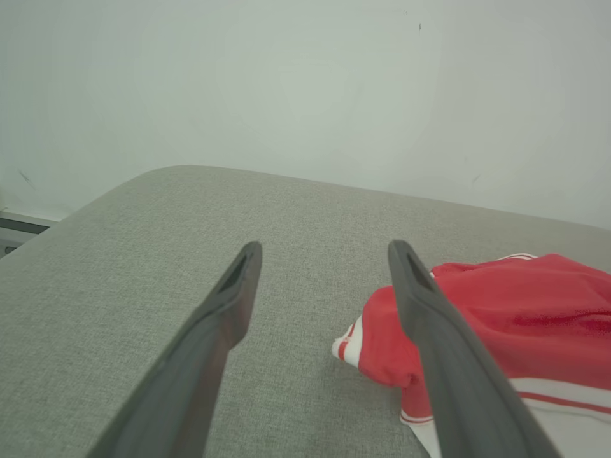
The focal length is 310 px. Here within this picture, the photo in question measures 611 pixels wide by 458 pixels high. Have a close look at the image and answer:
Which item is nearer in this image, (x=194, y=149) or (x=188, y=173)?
(x=188, y=173)

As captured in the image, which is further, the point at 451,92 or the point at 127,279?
the point at 451,92

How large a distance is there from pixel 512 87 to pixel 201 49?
56.6 centimetres

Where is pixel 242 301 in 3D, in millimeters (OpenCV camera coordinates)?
(-17, 20, 85)

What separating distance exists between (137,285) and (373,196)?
1.033ft

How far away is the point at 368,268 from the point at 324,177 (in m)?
0.40

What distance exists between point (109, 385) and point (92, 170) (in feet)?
2.26

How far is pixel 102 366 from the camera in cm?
19.7

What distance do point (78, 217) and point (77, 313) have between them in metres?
0.17

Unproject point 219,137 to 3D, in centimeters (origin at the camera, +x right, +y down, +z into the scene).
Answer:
(-17.5, -18.8, 64.9)

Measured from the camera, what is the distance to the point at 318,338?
0.22 m

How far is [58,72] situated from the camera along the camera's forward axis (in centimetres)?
63.4

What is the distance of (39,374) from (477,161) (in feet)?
2.25

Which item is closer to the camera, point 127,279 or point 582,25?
point 127,279

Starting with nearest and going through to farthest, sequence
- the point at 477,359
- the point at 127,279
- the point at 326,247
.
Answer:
the point at 477,359 → the point at 127,279 → the point at 326,247

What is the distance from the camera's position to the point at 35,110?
675 millimetres

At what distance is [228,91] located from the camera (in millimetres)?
607

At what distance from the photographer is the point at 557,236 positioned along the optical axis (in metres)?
0.39

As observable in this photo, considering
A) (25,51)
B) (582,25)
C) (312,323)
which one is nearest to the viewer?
(312,323)

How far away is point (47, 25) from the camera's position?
0.60m

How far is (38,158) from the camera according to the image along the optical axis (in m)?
0.73

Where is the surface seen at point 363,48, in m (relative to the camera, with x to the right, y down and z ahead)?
(0.102, -0.317, 0.541)

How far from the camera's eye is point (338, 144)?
620 millimetres
